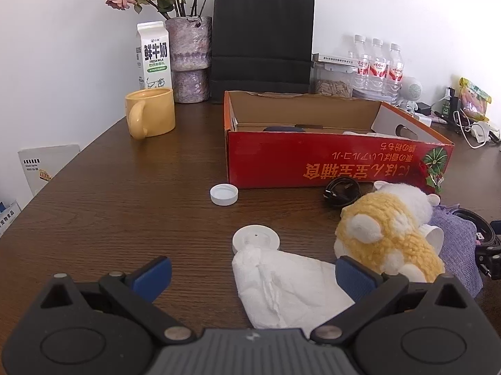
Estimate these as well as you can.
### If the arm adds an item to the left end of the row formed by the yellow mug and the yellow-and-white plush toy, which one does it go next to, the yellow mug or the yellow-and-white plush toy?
the yellow mug

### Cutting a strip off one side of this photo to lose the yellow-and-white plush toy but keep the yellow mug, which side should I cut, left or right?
right

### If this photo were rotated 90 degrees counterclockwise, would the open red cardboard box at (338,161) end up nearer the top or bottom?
top

